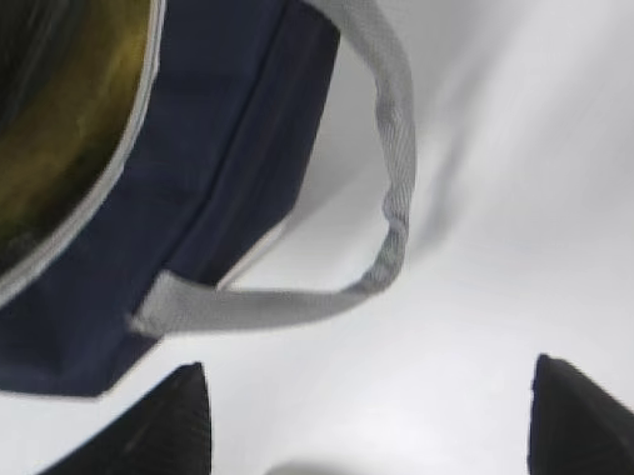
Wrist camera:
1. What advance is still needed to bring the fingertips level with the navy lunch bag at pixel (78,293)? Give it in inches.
2.6 in along the approach axis.
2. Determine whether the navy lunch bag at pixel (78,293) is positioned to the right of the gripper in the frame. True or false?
false
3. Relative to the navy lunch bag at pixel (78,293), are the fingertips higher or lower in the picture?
The fingertips are lower in the picture.
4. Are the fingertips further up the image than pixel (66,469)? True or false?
True.
